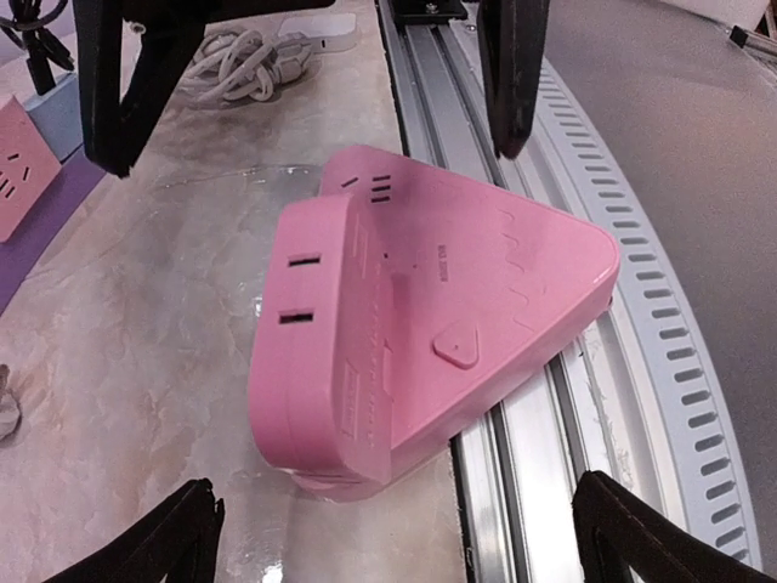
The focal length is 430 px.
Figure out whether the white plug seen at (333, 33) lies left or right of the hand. left
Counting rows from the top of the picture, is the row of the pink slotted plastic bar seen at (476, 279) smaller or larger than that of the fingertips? smaller
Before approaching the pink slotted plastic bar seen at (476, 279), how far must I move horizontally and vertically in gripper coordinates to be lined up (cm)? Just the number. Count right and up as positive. (2.8, 2.9)
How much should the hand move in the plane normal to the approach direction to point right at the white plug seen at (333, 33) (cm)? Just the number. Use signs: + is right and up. (-4.6, 14.3)
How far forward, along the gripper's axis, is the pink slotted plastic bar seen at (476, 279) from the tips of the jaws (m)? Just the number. 0.065
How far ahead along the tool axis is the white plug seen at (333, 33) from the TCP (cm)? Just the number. 30.6
